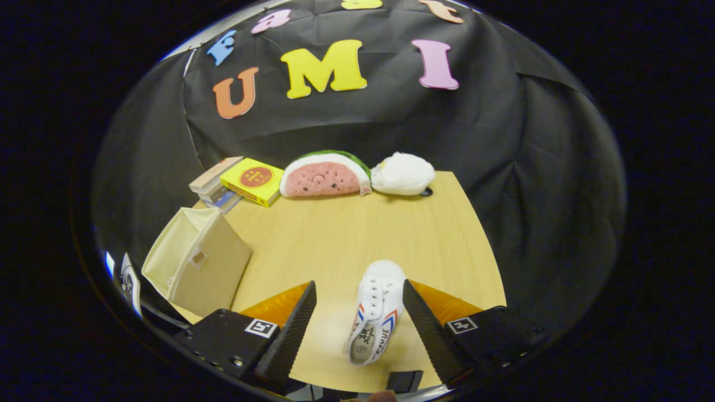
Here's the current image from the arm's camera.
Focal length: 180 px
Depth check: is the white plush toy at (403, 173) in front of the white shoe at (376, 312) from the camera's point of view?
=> No.
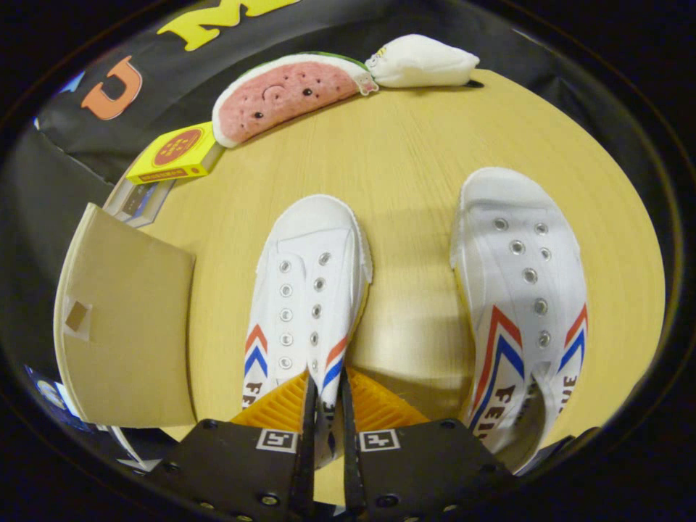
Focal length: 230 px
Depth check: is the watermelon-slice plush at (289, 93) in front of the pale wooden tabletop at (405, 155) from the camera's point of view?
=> No.
